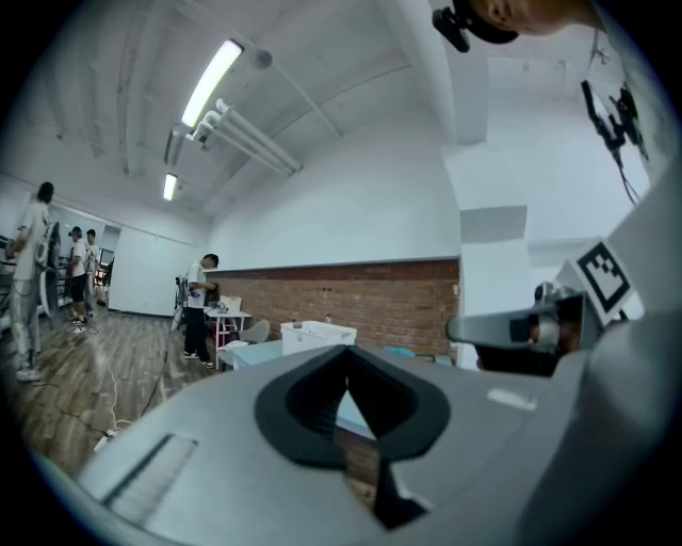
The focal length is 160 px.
Could you work out the distance between the surface at <402, 334> and the surface at <346, 261>? No need to be exact. Say it as you would aloud. -> Two feet
Farther one, the surface at <246, 253> or the surface at <340, 277>? -> The surface at <246, 253>
Less than 10 feet from the camera: is that where the surface at <201, 348> is? Yes or no? -> Yes
From the camera's viewpoint, is the surface at <346, 261> closer in than the surface at <402, 334>? Yes or no? -> No
Straight-line distance, the surface at <201, 348> to the surface at <417, 211>? No need to be exact. Say it as you would aloud. -> Ten feet
How far would I have to move to get from the surface at <400, 163> to the surface at <246, 253> in a straight line? No need to be exact. Say it as you would aloud. -> Eight feet
